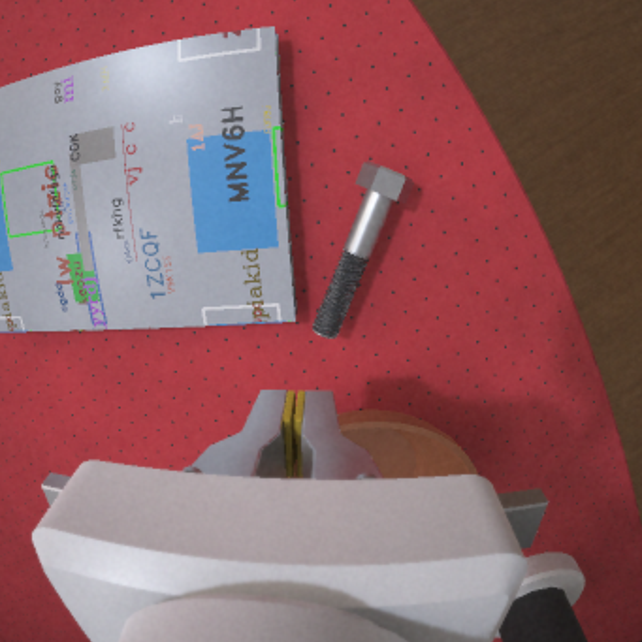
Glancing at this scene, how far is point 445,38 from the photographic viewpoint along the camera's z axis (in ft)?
2.696

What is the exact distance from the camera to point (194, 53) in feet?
0.475

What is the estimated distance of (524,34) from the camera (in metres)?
0.805

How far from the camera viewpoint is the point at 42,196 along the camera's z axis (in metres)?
0.165

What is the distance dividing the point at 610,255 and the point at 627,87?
0.458 meters

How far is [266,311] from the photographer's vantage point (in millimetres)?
182

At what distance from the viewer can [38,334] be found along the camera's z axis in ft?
0.661

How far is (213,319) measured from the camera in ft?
0.602

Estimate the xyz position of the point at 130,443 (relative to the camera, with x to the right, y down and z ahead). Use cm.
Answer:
(-10.5, 6.9, 22.3)

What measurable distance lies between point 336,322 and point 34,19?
0.679ft

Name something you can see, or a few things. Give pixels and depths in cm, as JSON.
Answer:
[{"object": "book", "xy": [128, 191], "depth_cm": 16.5}, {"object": "bolt", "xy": [360, 243], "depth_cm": 16.7}]

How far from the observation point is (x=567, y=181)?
92.8cm

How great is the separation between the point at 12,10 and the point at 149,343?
18.7 centimetres

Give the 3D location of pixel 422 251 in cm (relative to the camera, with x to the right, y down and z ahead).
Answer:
(4.3, -3.0, 18.3)
